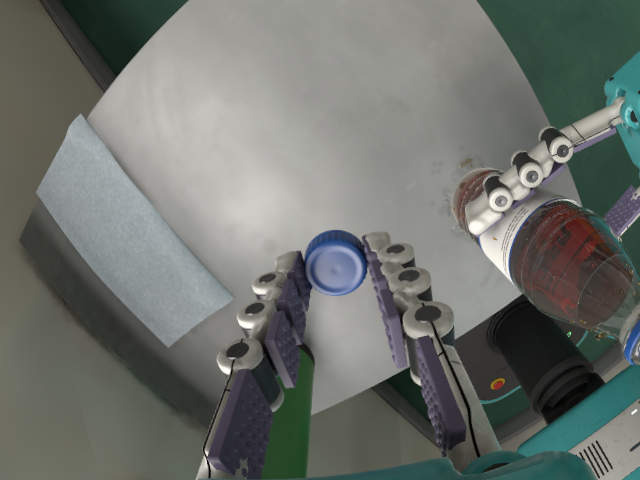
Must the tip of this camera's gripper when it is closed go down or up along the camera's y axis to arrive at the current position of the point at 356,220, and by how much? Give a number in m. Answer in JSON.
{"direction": "up", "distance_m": 0.035}

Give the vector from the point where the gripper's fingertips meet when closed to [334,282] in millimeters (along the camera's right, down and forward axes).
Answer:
(-1, 2, 10)

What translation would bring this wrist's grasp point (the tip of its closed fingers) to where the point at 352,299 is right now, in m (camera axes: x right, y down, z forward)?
(0.023, 0.038, 0.160)

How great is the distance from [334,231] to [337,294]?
1.22 inches

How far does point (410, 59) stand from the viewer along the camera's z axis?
0.228 metres

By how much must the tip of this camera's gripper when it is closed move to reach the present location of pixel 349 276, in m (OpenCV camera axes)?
(0.007, -0.001, 0.009)

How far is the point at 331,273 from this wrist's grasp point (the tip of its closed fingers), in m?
0.009

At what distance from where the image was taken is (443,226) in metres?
0.278

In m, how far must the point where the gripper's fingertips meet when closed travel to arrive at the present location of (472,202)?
0.112

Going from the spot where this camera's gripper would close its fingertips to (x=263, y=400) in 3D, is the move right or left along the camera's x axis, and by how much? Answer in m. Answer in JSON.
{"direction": "left", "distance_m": 0.024}

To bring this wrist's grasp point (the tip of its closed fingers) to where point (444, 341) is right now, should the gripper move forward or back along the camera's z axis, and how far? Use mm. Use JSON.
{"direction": "back", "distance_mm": 65}

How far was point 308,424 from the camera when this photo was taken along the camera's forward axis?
248mm

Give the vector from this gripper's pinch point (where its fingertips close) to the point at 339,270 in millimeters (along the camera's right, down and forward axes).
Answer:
(2, -4, 8)

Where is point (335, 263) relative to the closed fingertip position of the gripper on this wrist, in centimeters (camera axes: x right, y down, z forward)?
(0.0, -0.7, 0.7)

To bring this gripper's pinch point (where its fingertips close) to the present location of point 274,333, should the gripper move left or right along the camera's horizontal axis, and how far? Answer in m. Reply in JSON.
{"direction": "left", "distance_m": 0.022}

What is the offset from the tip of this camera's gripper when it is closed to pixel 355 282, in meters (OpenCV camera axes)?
(0.010, 0.002, 0.010)

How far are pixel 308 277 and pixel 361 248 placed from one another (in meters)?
0.029

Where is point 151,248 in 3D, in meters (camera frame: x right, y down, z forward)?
(-0.165, 0.008, 0.294)

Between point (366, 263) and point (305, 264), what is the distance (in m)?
0.029

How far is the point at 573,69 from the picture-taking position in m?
0.700
